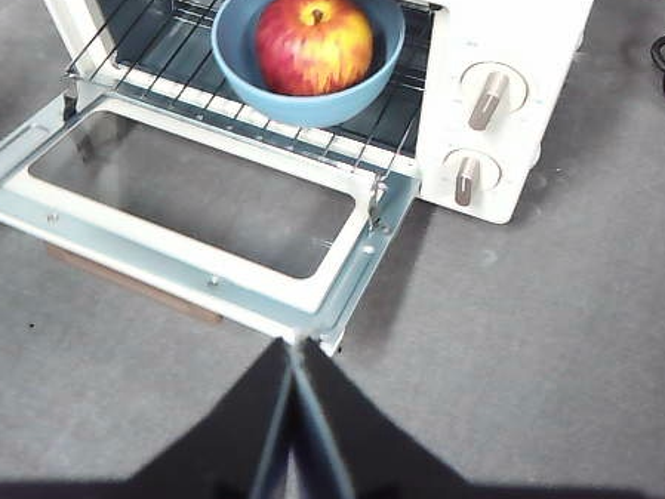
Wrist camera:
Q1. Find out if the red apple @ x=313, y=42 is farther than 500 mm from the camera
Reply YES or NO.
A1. NO.

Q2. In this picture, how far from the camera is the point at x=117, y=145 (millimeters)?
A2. 546

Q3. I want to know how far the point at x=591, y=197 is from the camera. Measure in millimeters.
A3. 514

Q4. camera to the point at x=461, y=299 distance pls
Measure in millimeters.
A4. 474

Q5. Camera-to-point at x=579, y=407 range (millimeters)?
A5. 436

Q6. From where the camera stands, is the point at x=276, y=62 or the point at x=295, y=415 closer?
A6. point at x=295, y=415

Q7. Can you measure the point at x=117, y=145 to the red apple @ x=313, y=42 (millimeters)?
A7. 231

